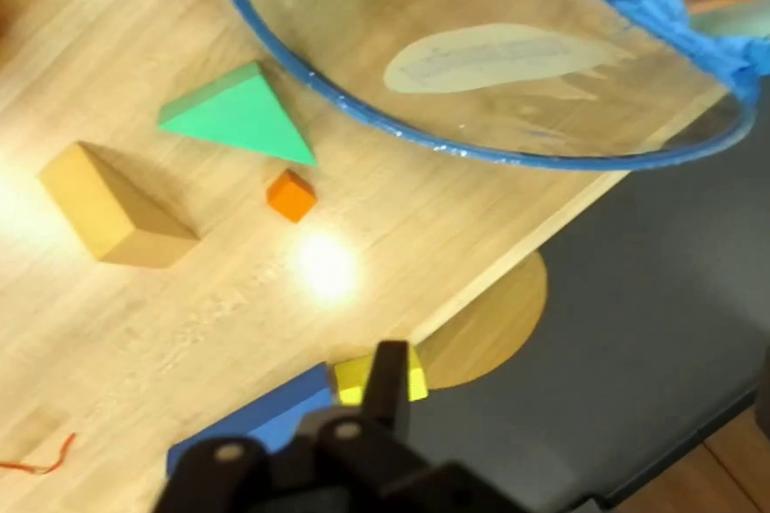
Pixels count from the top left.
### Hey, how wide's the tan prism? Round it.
The tan prism: about 5 centimeters.

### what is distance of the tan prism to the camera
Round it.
41 centimeters.

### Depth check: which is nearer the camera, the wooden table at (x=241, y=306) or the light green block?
Pretty sure it's the light green block.

